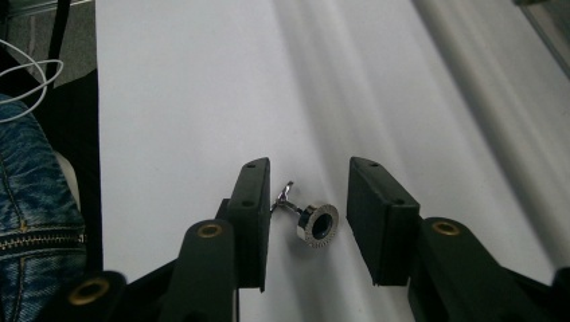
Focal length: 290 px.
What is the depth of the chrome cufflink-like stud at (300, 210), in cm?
12.1
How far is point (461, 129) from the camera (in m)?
0.132
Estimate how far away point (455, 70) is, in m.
0.142
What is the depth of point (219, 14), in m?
0.163
